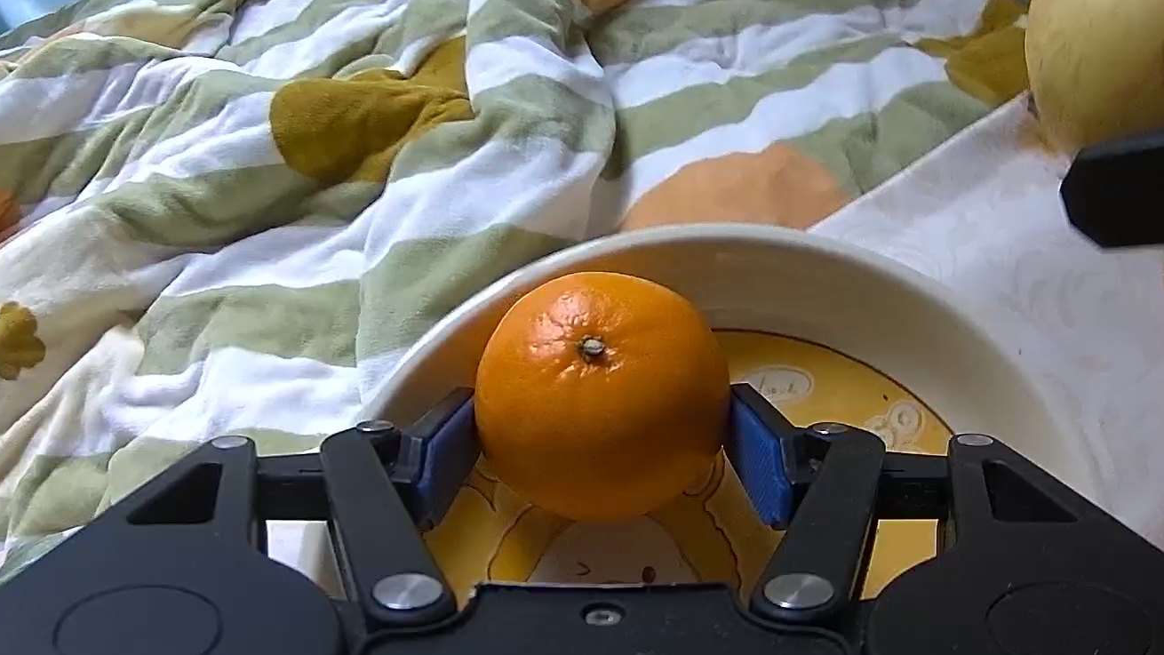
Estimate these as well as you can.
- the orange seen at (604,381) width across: 2.0 in
